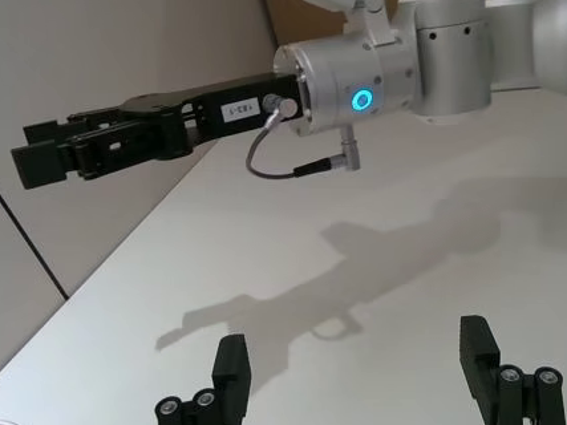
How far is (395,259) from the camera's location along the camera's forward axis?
499mm

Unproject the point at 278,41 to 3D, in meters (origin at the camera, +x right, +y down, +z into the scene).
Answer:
(-0.009, -0.309, 0.928)

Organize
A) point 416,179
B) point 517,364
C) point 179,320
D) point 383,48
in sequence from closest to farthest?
point 383,48
point 517,364
point 179,320
point 416,179

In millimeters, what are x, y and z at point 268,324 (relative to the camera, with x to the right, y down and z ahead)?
(-11, 96, 465)

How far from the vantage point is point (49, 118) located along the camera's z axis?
546 mm

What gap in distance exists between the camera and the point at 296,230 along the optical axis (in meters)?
0.57

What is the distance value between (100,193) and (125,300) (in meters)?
0.14

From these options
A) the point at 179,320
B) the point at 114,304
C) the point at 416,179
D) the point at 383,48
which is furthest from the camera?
the point at 416,179

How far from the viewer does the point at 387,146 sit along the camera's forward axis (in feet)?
2.26

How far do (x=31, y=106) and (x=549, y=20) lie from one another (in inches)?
18.44

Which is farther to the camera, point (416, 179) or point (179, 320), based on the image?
point (416, 179)

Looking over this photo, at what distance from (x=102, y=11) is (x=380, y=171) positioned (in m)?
0.37

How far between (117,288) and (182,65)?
32.4 centimetres

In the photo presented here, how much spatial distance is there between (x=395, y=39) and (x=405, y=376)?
0.791 feet

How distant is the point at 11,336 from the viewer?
0.52 meters

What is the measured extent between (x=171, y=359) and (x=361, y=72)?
0.967 feet

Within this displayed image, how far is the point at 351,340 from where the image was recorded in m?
0.43

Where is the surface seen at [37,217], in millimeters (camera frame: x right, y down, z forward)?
(-241, 3, 540)

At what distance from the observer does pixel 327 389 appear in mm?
396

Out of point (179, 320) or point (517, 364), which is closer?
point (517, 364)

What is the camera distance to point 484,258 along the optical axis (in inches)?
18.60

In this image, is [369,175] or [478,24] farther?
[369,175]

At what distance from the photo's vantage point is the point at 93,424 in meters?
0.43
